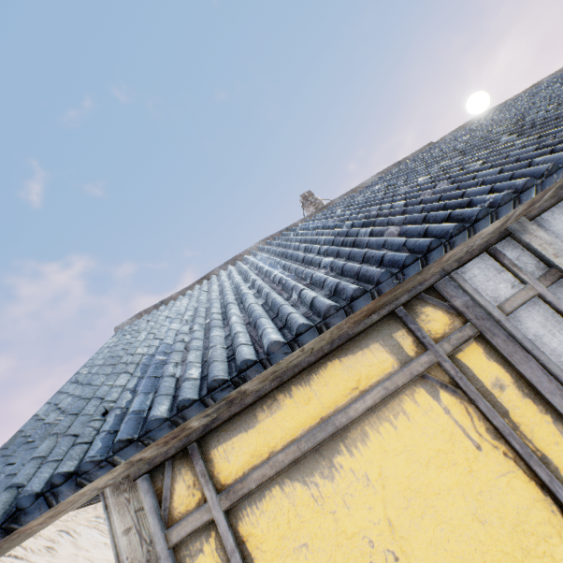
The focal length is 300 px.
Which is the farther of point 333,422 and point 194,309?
point 194,309

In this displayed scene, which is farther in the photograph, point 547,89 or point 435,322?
point 547,89

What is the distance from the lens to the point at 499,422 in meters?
1.87

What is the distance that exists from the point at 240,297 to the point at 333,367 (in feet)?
4.37

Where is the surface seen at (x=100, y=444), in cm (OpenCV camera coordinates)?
(-99, 89, 163)

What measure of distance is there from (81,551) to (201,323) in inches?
4131

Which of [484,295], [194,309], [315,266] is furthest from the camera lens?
[194,309]

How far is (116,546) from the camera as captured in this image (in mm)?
1893

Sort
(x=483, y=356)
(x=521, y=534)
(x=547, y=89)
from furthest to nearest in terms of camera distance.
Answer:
(x=547, y=89), (x=483, y=356), (x=521, y=534)

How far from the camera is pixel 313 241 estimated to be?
375 cm

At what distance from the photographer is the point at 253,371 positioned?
168 cm

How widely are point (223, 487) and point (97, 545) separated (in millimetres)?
108743

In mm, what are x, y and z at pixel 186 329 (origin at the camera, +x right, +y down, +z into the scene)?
(-980, 498, 3079)

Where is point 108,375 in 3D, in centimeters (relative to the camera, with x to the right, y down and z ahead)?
(-177, 96, 305)

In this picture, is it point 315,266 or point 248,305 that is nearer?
point 248,305

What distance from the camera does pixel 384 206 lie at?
338 centimetres

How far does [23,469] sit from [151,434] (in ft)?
3.06

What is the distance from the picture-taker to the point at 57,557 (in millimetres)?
65765

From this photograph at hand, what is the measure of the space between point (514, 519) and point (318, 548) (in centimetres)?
112

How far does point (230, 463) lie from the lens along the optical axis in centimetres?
201

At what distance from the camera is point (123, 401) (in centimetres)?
206

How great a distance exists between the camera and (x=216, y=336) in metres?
2.28

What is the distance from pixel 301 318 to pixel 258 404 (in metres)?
0.81
